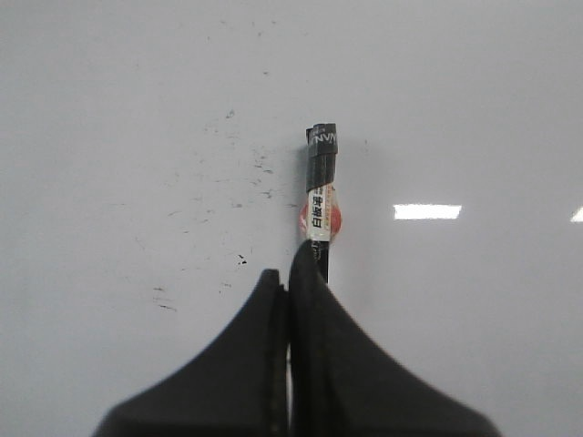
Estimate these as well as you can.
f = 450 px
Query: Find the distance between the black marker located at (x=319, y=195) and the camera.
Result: That's 30.1 centimetres.
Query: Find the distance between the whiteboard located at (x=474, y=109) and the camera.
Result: That's 33.5 centimetres.
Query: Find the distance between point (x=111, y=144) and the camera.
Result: That's 32.8 centimetres.
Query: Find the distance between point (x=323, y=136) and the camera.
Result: That's 30.2 centimetres.
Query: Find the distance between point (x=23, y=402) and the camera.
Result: That's 31.8 centimetres.
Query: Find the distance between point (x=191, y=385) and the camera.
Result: That's 6.5 centimetres.
